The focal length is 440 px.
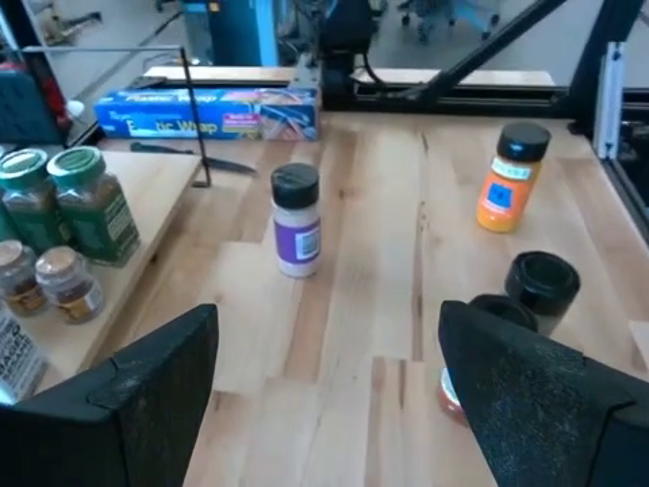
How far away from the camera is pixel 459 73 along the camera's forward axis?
0.695 m

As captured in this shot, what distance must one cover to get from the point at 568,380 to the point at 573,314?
40.9 centimetres

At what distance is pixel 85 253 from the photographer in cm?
39.6

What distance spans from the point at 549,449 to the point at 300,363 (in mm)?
325

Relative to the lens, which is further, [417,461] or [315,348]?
[315,348]

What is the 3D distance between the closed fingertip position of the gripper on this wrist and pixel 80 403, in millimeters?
63

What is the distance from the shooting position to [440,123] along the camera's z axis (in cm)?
70.3

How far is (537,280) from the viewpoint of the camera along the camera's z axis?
0.312m

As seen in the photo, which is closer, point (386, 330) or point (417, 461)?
point (417, 461)

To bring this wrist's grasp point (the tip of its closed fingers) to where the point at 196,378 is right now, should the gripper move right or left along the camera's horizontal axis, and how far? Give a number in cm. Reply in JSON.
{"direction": "left", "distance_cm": 2.6}

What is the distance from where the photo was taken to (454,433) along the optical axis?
0.340m

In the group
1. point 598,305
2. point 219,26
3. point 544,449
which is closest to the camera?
point 544,449

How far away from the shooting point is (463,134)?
2.220 feet

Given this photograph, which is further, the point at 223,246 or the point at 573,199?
the point at 573,199

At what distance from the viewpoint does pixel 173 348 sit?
75 mm

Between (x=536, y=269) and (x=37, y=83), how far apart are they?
2748mm

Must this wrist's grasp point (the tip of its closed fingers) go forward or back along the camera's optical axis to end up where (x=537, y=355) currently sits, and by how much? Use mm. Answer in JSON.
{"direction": "back", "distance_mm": 33}

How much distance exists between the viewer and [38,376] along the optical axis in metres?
0.309

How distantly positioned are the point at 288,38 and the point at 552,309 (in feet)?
9.641

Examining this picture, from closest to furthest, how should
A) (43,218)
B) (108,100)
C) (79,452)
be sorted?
(79,452), (43,218), (108,100)

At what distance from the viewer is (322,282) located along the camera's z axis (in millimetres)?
453

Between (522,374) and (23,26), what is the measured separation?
313.5 cm

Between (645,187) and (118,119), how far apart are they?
86.3 centimetres

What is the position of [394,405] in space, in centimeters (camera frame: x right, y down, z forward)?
(5.5, 13.0, 35.6)

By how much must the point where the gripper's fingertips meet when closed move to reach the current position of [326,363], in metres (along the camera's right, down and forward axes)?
(0.001, 0.084, 0.274)

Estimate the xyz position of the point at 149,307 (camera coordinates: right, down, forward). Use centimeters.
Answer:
(-17.6, 6.5, 42.5)

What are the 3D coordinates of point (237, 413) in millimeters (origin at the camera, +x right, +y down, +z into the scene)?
(-71, 137, 347)
